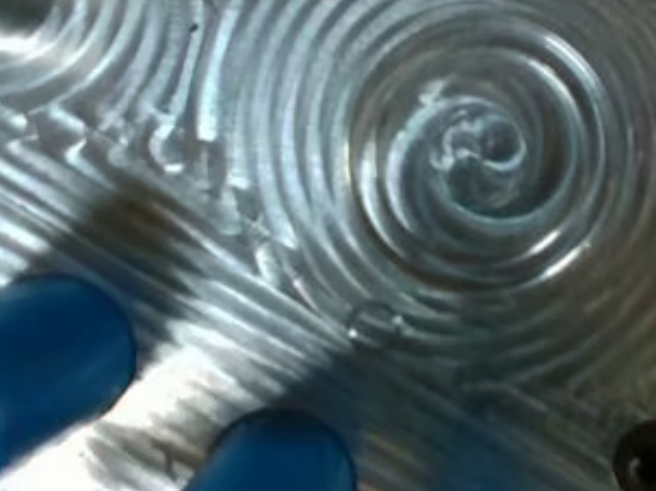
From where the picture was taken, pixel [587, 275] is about 6.0 inches away.
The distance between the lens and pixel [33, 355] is 5.1 inches.
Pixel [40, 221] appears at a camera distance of 6.2 inches.
